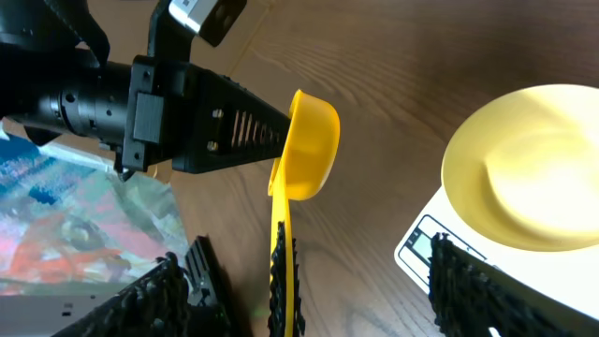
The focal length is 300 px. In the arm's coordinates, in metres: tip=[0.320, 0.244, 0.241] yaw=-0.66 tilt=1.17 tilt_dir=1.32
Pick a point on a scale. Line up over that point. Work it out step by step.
Scale: pixel (560, 272)
Going straight down, the gripper lands at: (297, 278)
Gap right in the image ~ 0.053 m
Gap up in the image ~ 0.034 m
Image right, in the arm's axes = (cos(yaw), sin(yaw)) = (cos(-0.66), sin(-0.66)) = (0.790, -0.613)
Image up, in the arm's axes = (-sin(yaw), cos(yaw)) = (0.613, 0.790)
Move = gap right * image right + gap up * image up = 0.053 * (0.790, -0.613) + 0.034 * (0.613, 0.790) = (0.063, -0.006) m
Target = tip + move = (0.320, 0.244) + (0.063, -0.006) = (0.383, 0.238) m
Length of the move = sqrt(0.063**2 + (-0.006)**2) = 0.063 m
Lined up to begin with (within 0.02 m)? 0.063 >= 0.02, so no
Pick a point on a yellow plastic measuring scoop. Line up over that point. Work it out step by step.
Yellow plastic measuring scoop: pixel (302, 167)
Going straight down, the gripper lands at: (297, 278)
Gap right in the image ~ -0.030 m
Gap up in the image ~ 0.071 m
Image right, in the arm's axes = (cos(yaw), sin(yaw)) = (cos(-0.66), sin(-0.66)) = (0.790, -0.613)
Image up, in the arm's axes = (-sin(yaw), cos(yaw)) = (0.613, 0.790)
Move = gap right * image right + gap up * image up = -0.030 * (0.790, -0.613) + 0.071 * (0.613, 0.790) = (0.020, 0.074) m
Target = tip + move = (0.320, 0.244) + (0.020, 0.074) = (0.340, 0.318) m
Length of the move = sqrt(0.020**2 + 0.074**2) = 0.077 m
Lined up to begin with (within 0.02 m)? 0.077 >= 0.02, so no
